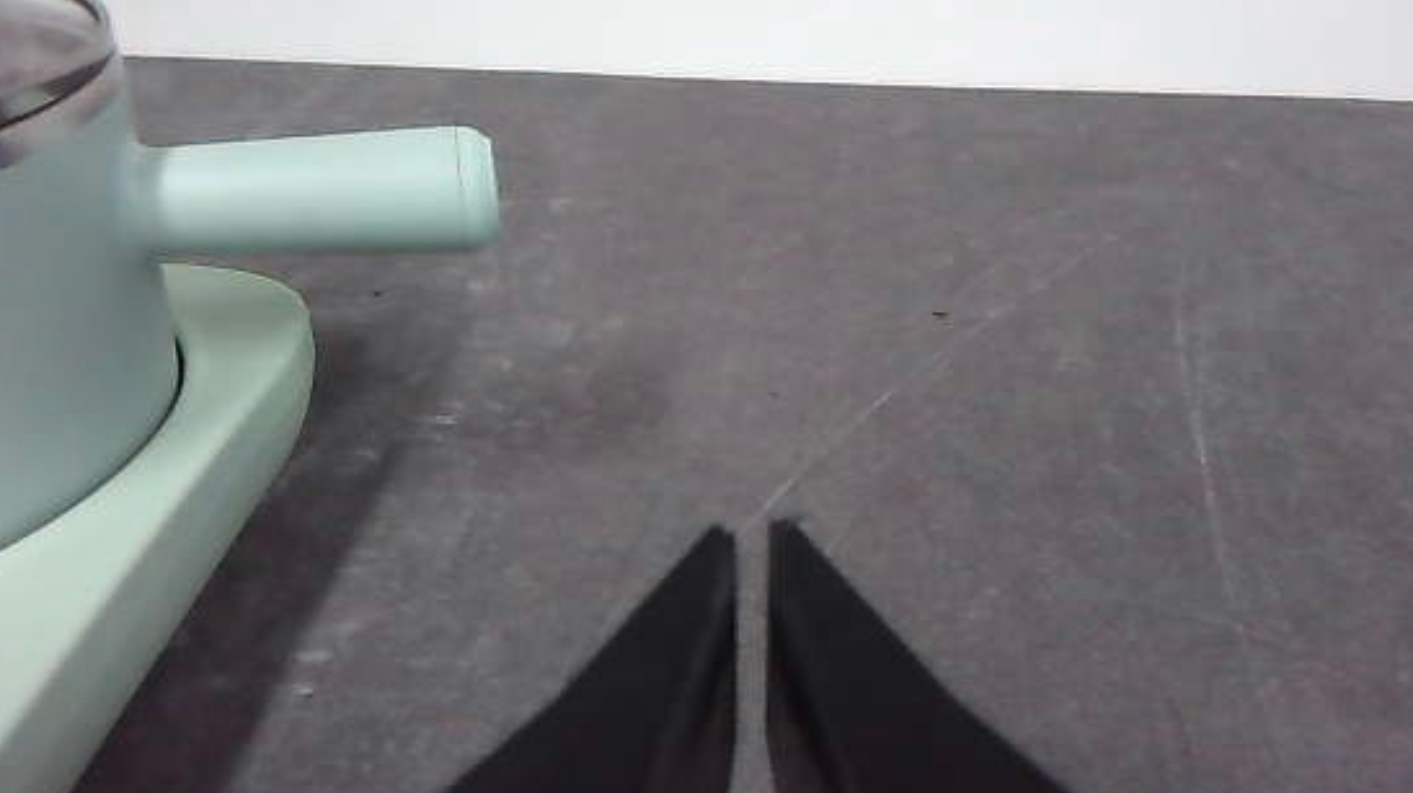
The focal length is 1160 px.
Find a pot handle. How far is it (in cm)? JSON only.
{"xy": [383, 187], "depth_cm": 27.8}
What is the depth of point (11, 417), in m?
0.245
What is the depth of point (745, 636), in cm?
30.8
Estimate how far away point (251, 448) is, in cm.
30.1
